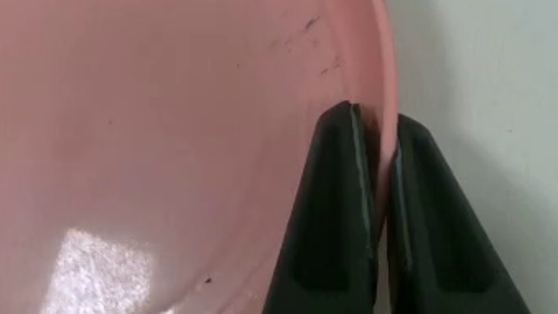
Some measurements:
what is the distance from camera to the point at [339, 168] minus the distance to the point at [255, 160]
-4.1 cm
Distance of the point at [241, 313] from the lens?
13.9 cm
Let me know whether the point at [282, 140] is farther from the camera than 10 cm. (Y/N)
Y
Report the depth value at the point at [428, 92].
14.7 cm
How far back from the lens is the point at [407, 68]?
14.9 cm
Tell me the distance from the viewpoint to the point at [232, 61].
15.4 cm
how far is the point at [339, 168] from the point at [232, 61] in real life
6.2 cm
